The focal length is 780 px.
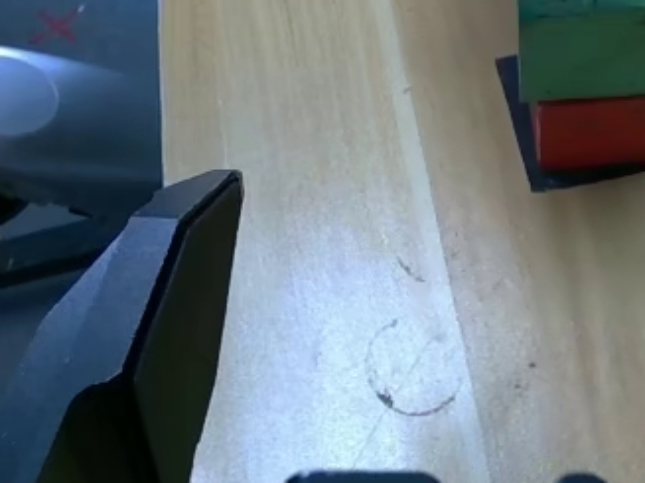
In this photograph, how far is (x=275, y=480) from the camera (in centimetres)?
22.4

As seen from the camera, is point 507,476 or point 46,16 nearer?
point 507,476

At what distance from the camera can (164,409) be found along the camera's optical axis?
0.310 ft

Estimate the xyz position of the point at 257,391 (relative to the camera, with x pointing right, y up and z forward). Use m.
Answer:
(-0.018, -0.043, 0.235)

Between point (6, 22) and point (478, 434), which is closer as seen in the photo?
point (478, 434)

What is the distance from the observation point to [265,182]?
0.263 meters

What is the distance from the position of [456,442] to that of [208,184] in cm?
12.7

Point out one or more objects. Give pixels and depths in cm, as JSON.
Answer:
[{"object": "red block", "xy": [606, 131], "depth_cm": 21.4}, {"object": "green block", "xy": [604, 8], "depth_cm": 16.8}]

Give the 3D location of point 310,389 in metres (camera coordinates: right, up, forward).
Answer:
(-0.003, -0.042, 0.232)

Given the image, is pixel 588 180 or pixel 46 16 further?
pixel 46 16

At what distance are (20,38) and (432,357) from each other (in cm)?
132.8

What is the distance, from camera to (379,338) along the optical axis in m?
0.232

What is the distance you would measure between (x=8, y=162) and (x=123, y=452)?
0.407 meters

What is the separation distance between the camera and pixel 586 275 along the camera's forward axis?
0.223 meters

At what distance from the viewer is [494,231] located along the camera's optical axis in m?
0.236

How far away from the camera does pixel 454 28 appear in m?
0.270

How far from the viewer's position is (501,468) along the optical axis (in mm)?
209

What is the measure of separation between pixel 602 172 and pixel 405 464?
4.14 inches
